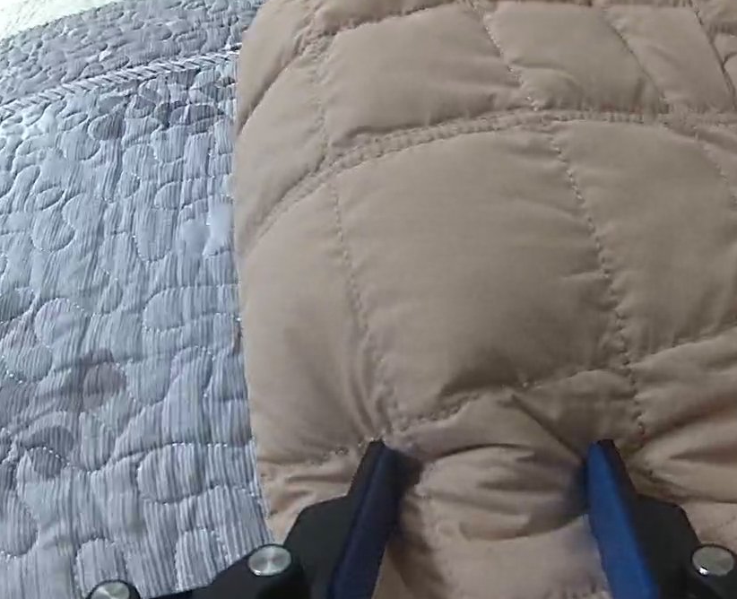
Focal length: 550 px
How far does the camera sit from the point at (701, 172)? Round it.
Roughly 5 inches.

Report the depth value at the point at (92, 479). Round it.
Roughly 6 inches.

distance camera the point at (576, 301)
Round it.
Roughly 4 inches.

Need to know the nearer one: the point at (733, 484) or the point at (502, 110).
The point at (733, 484).

